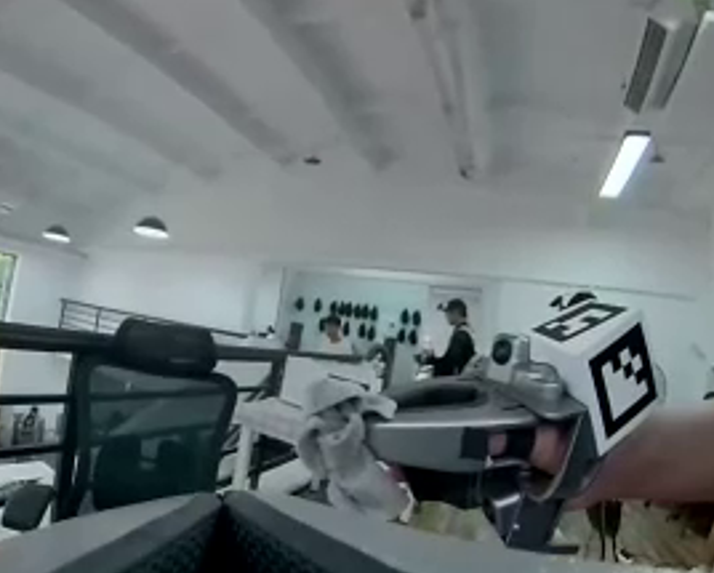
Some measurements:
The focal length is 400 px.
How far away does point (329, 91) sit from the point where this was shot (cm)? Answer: It's roughly 399.6 centimeters from the lens.
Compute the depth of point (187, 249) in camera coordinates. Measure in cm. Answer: Maybe 571.1 centimeters.
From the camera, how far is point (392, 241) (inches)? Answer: It's 224.0 inches away.
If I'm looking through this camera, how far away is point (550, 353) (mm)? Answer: Maybe 256 millimeters.
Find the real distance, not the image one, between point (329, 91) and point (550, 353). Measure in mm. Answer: Around 4279 millimeters, point to point.
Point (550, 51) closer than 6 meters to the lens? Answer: yep
